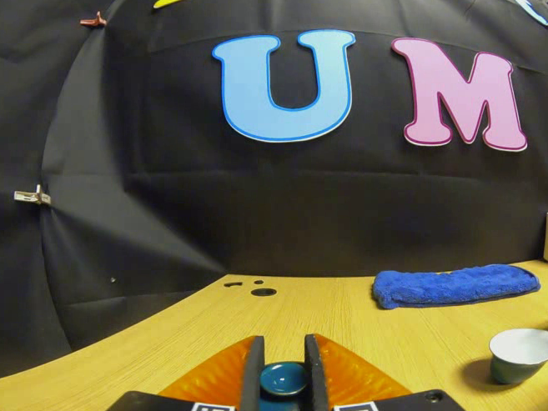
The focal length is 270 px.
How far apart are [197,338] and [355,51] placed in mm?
711

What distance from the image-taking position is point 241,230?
25.12 inches

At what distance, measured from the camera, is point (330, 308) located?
1.407 ft

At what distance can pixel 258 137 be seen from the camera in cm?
57.6

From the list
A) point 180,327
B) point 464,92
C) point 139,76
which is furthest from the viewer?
point 139,76

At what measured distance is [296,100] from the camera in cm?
54.9

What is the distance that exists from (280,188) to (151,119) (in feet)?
1.285

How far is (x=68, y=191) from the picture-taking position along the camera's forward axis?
1.643ft

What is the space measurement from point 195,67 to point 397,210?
62.2cm

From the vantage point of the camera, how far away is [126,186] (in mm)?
635

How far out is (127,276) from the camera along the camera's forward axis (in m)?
0.609

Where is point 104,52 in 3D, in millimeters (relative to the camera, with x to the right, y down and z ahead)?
(-506, -525, 547)

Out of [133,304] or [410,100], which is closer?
[410,100]

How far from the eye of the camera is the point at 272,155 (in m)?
0.585

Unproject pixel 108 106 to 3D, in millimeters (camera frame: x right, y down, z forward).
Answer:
(-457, -316, 590)

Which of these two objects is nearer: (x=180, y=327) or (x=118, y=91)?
(x=180, y=327)

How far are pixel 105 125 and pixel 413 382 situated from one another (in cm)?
84.5
